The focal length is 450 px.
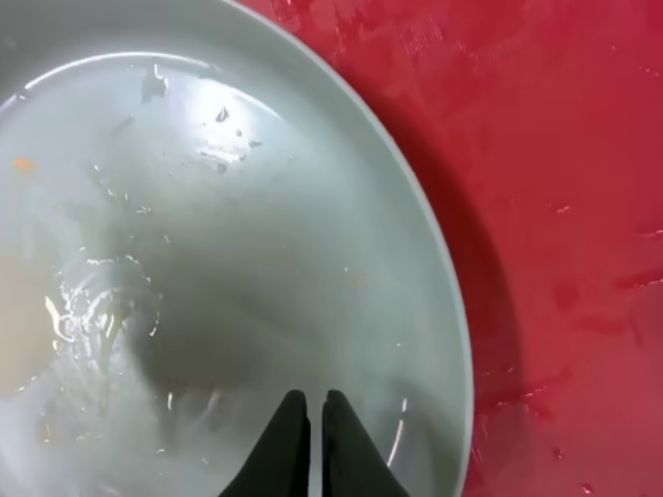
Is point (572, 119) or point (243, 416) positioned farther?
point (243, 416)

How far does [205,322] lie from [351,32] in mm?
83

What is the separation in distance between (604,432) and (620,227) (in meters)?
0.047

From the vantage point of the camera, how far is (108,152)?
0.405ft

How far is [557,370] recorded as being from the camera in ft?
0.341

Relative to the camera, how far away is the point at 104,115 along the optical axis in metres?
0.122

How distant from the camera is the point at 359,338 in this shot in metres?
0.111

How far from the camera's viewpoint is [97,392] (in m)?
0.134

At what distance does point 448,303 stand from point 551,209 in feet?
0.101

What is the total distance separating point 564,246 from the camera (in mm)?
100

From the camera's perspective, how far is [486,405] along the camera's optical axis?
0.109 metres

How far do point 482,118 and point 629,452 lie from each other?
0.082 metres

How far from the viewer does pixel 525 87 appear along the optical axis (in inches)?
3.89

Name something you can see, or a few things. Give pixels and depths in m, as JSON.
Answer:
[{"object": "red tray", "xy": [596, 164], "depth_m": 0.097}]

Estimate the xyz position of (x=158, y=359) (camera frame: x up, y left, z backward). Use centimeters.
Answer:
(-3.2, 5.0, -12.6)

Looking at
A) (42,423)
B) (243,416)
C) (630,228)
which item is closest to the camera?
(630,228)

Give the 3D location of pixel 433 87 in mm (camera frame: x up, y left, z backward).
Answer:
(37, -23, -104)

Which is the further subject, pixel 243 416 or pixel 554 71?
pixel 243 416
